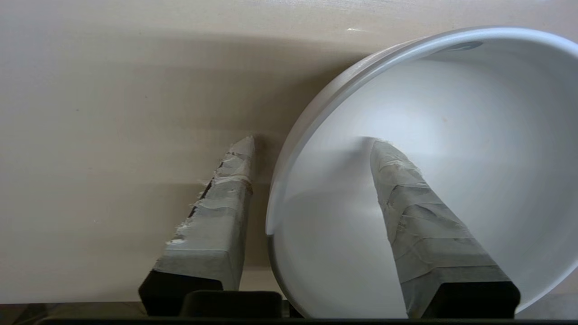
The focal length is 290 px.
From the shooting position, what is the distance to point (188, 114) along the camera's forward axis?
0.582ft

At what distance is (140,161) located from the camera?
0.19m

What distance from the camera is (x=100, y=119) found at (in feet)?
0.58

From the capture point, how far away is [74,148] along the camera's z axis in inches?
7.08

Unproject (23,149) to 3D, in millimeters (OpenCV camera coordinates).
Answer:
(-153, -10, 167)

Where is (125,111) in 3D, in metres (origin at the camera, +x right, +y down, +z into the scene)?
(-0.099, -0.033, 0.176)

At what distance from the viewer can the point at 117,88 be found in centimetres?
17.0

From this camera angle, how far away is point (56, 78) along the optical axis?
15.9 cm

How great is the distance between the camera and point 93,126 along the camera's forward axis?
17.6 centimetres

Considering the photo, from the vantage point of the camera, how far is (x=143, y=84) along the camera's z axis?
16.9cm

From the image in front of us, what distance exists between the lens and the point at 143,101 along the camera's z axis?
17.5 centimetres

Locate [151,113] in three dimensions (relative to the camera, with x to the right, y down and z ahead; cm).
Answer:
(-8.4, -3.2, 17.9)
